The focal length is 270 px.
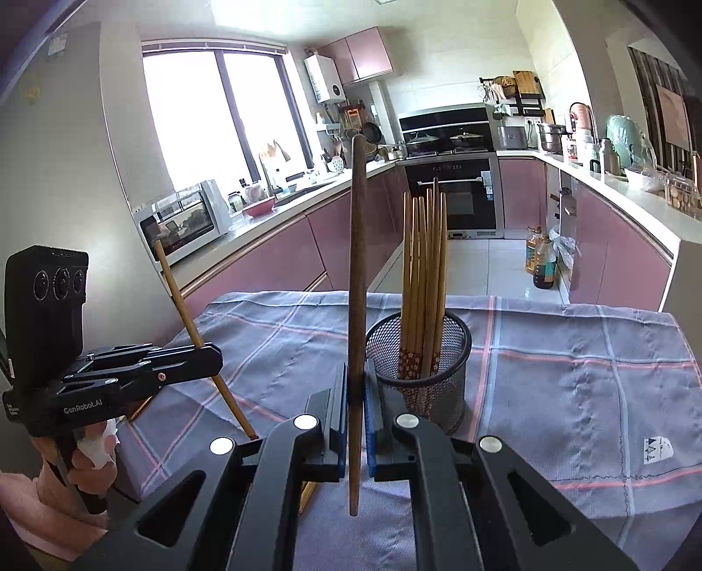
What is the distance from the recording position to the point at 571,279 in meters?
1.056

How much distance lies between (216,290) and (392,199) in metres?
1.812

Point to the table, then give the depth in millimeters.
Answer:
[570,372], 215 millimeters

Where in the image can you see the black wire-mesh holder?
[447, 395]

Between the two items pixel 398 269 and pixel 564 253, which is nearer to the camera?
pixel 564 253

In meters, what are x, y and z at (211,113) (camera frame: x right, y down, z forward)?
(-0.955, -1.287, 1.300)

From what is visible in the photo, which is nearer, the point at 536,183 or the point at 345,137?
the point at 536,183

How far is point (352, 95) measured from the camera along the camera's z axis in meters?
2.297

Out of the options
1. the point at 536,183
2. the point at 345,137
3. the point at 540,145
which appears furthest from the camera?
the point at 345,137

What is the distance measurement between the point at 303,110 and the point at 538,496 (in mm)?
2692

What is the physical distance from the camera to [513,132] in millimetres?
1620

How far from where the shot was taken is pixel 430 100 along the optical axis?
2065 millimetres

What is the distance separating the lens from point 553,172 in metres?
1.230

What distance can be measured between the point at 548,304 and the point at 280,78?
272.4 cm

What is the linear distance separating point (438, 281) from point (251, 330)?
0.371 meters

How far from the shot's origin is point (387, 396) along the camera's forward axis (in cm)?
9.7

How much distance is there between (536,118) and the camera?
1643 millimetres

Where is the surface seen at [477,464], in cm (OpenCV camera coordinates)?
(3.6, 4.6, 6.2)

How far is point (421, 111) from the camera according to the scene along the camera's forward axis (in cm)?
210.0
